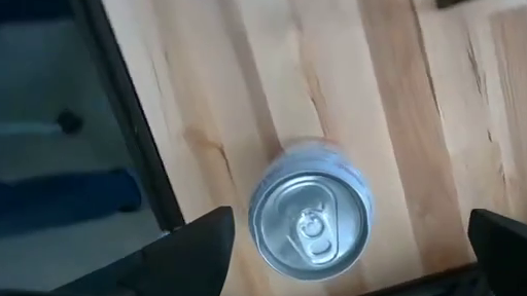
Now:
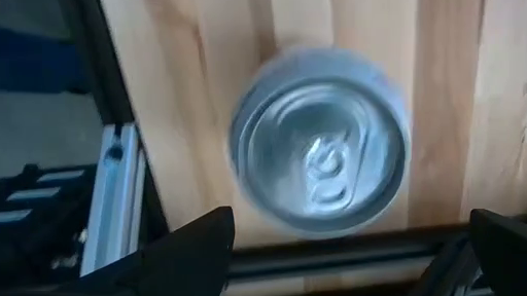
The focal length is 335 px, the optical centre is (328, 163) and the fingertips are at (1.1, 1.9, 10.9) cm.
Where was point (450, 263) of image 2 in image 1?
out of view
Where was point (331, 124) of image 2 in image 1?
[310, 201]
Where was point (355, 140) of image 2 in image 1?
[330, 208]
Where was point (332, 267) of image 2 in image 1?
out of view
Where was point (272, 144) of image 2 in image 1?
[275, 220]
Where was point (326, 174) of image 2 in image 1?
[315, 235]
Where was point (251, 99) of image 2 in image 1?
[257, 194]
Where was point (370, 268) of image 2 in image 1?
out of view
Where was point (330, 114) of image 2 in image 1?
[309, 194]
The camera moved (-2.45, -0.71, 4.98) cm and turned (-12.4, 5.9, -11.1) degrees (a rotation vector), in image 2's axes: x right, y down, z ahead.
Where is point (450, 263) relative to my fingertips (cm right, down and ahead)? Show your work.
Same point in image 1: out of view, so can't triangulate
Depth by eye ≈ 23.0 cm
Right of the camera = (x - centre x) × depth / focal length = (450 - 328) × 23.0 / 335 = 8.4 cm
Down from the camera = (y - centre y) × depth / focal length = (263 - 163) × 23.0 / 335 = 6.9 cm
Offset = (right, down, depth) - fingertips = (8.4, 6.9, 23.0) - (1.1, 1.9, 10.9) = (7.3, 5.0, 12.1) cm
Would closing now pinch that exact spot? no
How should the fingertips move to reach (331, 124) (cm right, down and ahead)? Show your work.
Same point in image 1: (310, 201)
Lens distortion: small
Without the rotation = (310, 201) rotated by (12.4, -5.9, 11.1) degrees = (275, 121)
Parallax in x = 275 - 331 = -56 px
Pixels from centre = 275 - 328 = -53 px
Depth = (focal length × move right - pixels from centre × move ahead) / parallax = (335 × (-2.45) - (-53) × 4.98) / (-56) = (-820.75 - (-263.94)) / (-56) = -556.81 / (-56) = 9.9 cm
Right of the camera = (x - centre x) × depth / focal length = (331 - 328) × 9.9 / 335 = 0.1 cm
Down from the camera = (y - centre y) × depth / focal length = (124 - 163) × 9.9 / 335 = -1.2 cm
Offset = (right, down, depth) - fingertips = (0.1, -1.2, 9.9) - (1.1, 1.9, 10.9) = (-1.0, -3.1, -1.0) cm
Would closing now pinch that exact spot? no
